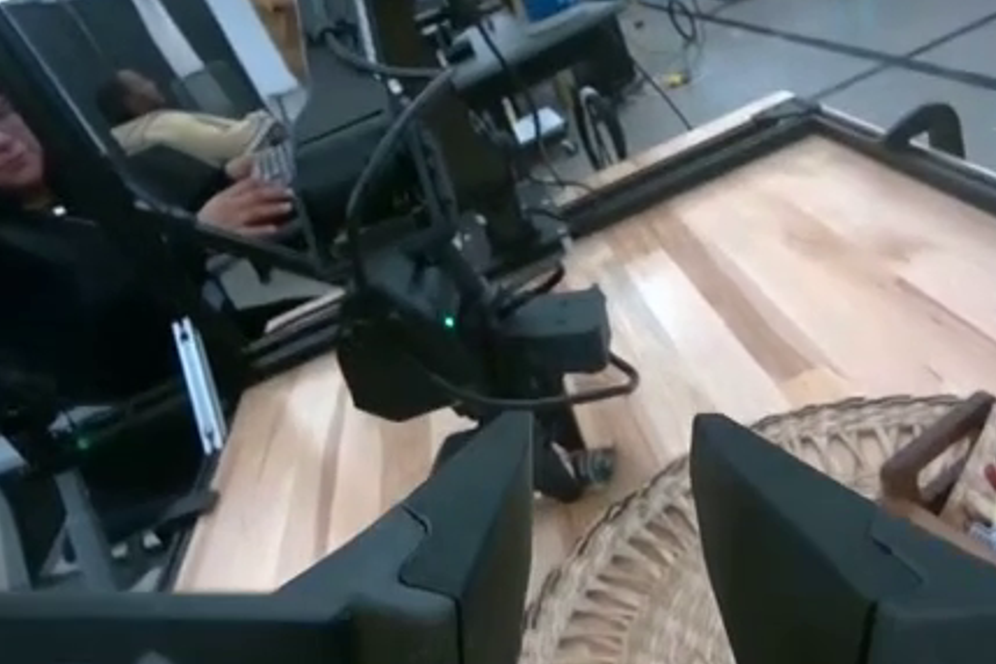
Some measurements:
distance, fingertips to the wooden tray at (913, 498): 29.1 centimetres
